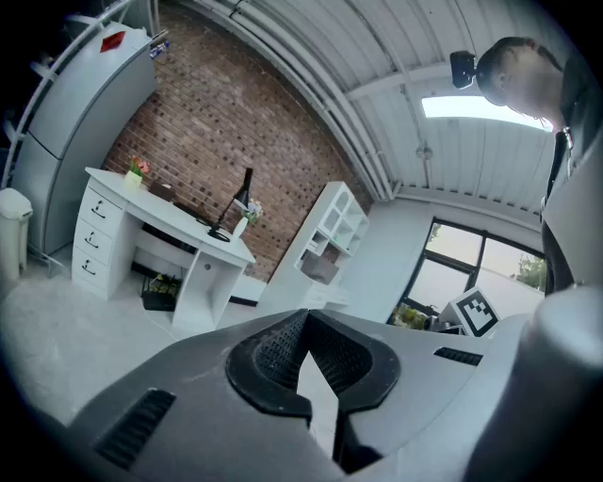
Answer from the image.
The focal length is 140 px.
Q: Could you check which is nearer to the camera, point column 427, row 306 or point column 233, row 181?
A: point column 233, row 181
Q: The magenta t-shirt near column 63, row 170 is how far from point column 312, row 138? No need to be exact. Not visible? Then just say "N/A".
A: N/A
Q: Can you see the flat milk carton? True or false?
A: false
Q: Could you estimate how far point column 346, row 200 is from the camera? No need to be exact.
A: around 6 feet
